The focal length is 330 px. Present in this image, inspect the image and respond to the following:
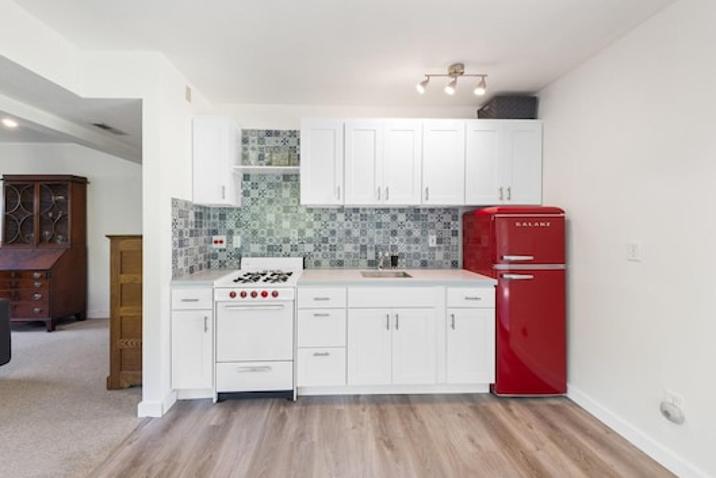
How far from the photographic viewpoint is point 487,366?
268cm

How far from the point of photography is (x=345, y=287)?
103 inches

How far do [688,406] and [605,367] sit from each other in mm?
527

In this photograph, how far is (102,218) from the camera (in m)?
4.75

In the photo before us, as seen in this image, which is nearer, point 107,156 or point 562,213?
point 562,213

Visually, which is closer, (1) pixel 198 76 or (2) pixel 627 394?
(2) pixel 627 394

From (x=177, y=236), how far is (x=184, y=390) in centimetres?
121

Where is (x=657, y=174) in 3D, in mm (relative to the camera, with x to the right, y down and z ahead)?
(1738, -384, 1985)

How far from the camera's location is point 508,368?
104 inches

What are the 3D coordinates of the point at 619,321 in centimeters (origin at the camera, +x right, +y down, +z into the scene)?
(171, 54, 226)

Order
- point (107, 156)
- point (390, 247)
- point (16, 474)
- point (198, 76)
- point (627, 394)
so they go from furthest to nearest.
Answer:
point (107, 156) > point (390, 247) > point (198, 76) > point (627, 394) > point (16, 474)

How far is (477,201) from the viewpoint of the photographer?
298 cm

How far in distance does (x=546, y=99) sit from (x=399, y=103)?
129 cm

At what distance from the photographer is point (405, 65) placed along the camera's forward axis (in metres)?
2.46

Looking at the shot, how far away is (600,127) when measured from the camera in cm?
238

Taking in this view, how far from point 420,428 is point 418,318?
749 millimetres

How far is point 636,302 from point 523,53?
1.82 meters

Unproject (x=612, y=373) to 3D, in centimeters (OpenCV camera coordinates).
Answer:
(171, 90, 232)

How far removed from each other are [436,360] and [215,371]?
5.62 ft

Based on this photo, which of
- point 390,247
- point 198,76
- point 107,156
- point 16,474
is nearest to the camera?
point 16,474

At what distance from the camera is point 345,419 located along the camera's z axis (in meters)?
2.35

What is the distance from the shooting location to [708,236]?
1724mm
